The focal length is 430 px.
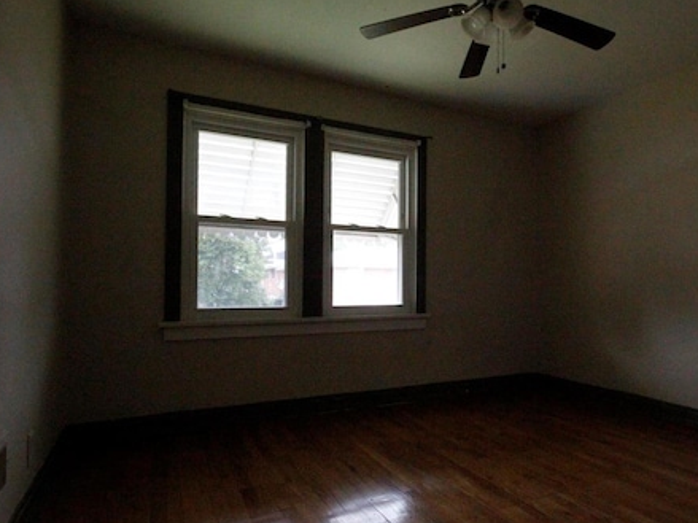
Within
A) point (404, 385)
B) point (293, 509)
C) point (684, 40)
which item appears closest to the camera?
point (293, 509)

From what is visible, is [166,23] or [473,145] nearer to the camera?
[166,23]

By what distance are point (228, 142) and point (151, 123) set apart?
0.49 m

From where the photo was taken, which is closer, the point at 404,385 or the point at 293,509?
the point at 293,509

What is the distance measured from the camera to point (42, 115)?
2277 millimetres

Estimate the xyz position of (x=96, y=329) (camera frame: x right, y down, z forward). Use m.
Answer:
(-1.56, 0.44, 2.97)

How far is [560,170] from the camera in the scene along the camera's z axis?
405cm

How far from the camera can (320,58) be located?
127 inches

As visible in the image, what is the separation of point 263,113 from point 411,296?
191 cm

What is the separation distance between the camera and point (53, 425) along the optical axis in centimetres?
258

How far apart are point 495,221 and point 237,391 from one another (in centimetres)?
277

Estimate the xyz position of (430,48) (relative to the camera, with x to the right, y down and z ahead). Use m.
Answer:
(0.58, -1.47, 2.96)

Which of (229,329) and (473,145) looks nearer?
(229,329)

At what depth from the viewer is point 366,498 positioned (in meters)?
2.00

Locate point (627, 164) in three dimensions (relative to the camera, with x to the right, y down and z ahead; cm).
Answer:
(238, -83, 337)

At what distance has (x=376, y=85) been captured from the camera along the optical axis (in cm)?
360

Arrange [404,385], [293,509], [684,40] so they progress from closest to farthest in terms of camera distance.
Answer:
1. [293,509]
2. [684,40]
3. [404,385]

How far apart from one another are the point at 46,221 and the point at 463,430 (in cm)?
272

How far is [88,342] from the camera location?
116 inches

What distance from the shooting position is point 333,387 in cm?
348

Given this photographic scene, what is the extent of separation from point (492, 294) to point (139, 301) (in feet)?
9.71

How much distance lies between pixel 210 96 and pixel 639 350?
3.84 meters

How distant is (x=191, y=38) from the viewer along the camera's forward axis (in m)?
3.10
